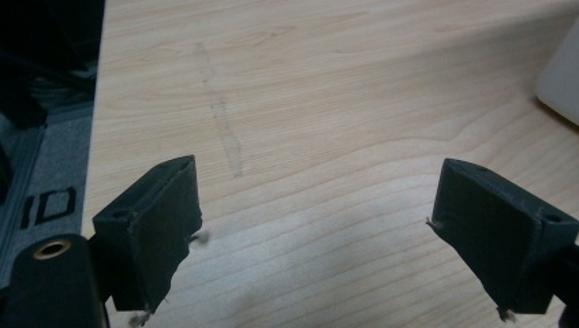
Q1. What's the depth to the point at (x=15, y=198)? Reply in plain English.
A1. From the lens, the point at (x=15, y=198) is about 91.9 cm away.

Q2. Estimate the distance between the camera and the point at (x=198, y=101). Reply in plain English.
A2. The estimated depth of the point at (x=198, y=101) from the camera is 20.1 cm.

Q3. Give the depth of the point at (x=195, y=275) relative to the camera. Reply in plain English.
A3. In this image, the depth of the point at (x=195, y=275) is roughly 12.8 cm.

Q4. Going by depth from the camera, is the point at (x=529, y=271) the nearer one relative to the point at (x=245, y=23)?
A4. Yes.

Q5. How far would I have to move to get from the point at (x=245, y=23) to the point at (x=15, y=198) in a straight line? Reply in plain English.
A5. The 3D distance between the point at (x=245, y=23) and the point at (x=15, y=198) comes to 106.9 cm.

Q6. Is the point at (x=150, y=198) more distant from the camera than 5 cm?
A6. Yes.

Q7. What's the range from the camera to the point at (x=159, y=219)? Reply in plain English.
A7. The point at (x=159, y=219) appears at a camera distance of 7.1 cm.

